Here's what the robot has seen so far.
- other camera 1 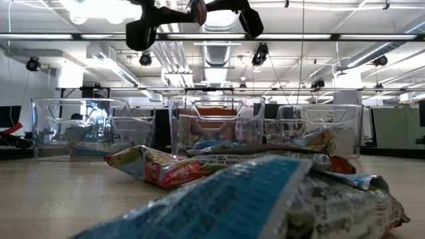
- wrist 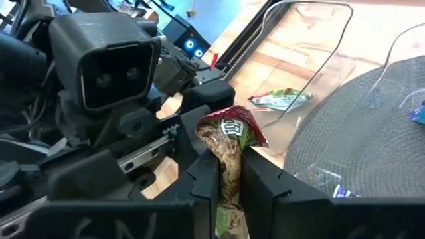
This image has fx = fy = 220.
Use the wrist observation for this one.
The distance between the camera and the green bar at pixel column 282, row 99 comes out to 0.398 metres.
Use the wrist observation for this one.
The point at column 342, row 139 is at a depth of 0.324 metres.
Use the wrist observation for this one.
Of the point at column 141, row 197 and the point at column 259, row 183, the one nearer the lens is the point at column 259, row 183.
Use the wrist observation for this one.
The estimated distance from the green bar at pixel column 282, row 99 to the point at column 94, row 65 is 0.345 metres.
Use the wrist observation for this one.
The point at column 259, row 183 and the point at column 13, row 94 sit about 0.170 metres from each other.
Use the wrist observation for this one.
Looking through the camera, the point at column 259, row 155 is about 0.089 metres away.
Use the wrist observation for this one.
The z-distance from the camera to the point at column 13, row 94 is 0.144 metres.
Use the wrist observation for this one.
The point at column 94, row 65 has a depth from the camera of 0.110 metres.
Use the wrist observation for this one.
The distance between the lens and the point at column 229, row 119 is 0.094 metres.
